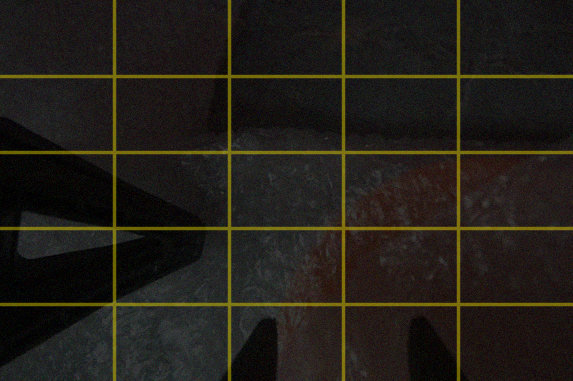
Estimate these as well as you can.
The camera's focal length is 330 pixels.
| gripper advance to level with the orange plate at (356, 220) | 1.4 inches |
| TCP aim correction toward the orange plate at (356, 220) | right by 0.2 inches, up by 0.5 inches |
